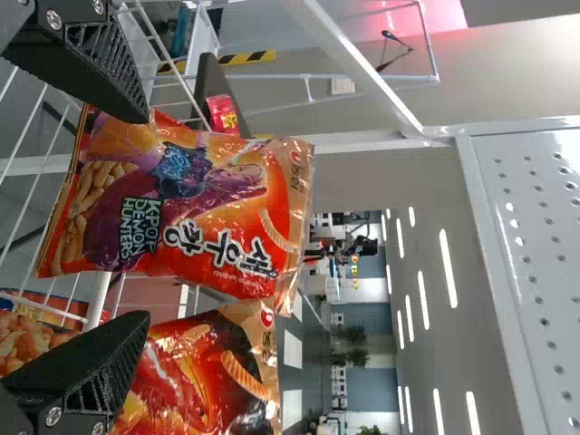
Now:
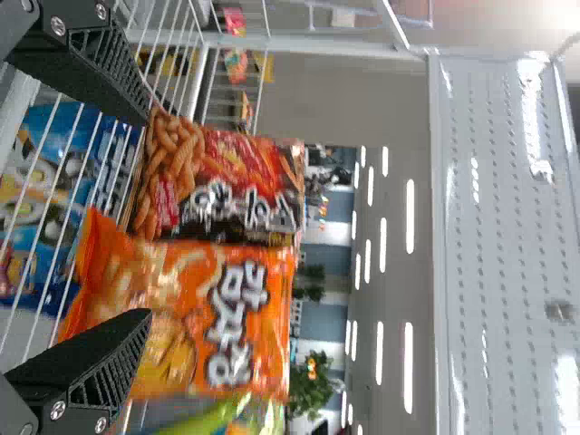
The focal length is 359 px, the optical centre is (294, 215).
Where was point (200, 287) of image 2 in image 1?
out of view
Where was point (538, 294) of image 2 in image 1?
out of view
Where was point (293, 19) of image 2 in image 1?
[288, 94]
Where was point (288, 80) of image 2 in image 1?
hidden
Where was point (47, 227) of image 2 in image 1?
out of view
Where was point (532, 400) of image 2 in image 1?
out of view
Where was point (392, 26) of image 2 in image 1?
[392, 108]
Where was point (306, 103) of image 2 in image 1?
[316, 171]
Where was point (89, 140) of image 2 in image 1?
out of view
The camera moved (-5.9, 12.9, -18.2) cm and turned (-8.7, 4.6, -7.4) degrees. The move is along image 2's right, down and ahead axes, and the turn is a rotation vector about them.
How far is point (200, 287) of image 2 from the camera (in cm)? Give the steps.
Same point in image 1: out of view, so can't triangulate
Estimated depth ≈ 33.1 cm
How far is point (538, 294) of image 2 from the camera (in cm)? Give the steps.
Same point in image 1: out of view, so can't triangulate
Estimated depth ≈ 41.5 cm
